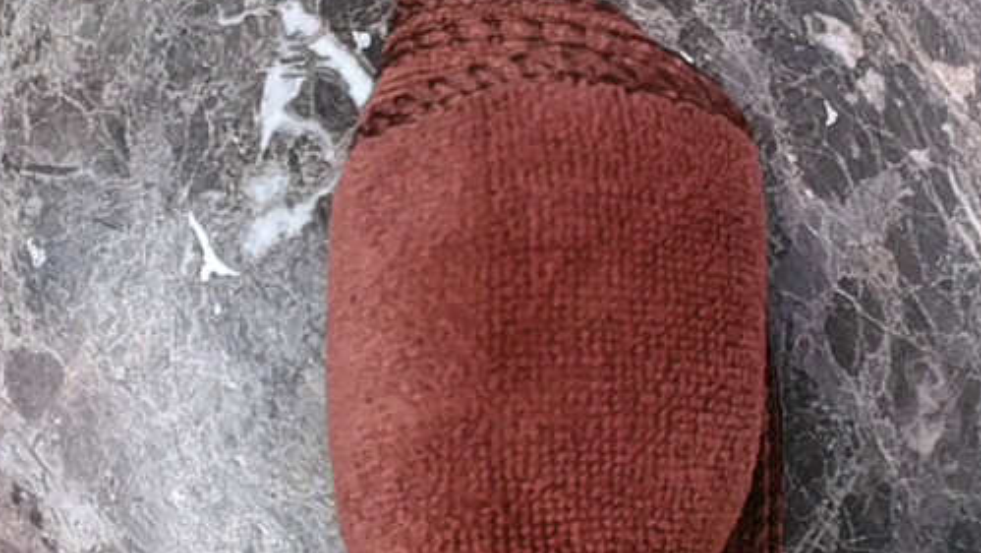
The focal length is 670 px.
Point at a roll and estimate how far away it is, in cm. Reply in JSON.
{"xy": [539, 388], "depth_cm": 6.5}
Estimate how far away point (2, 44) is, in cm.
13.8
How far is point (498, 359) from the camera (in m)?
0.065
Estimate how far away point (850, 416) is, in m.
0.123
